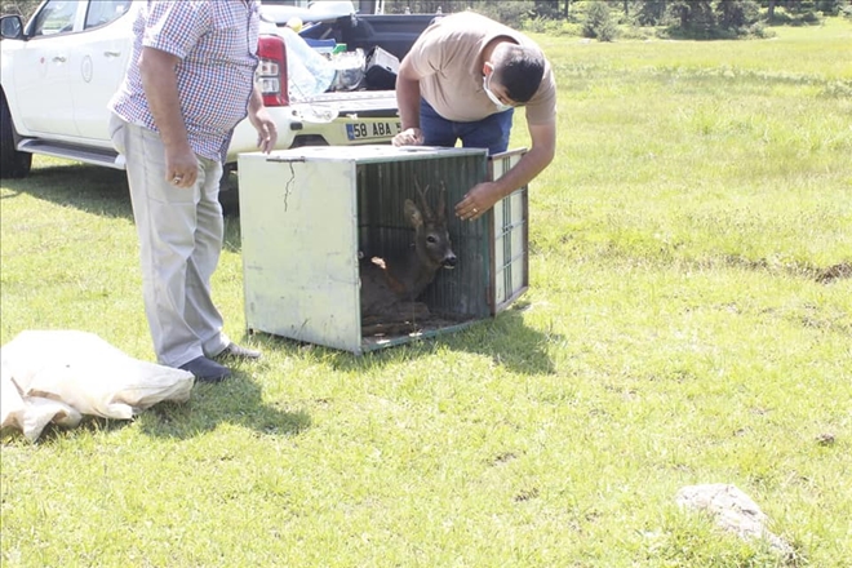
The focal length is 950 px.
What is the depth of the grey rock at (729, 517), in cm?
295.1
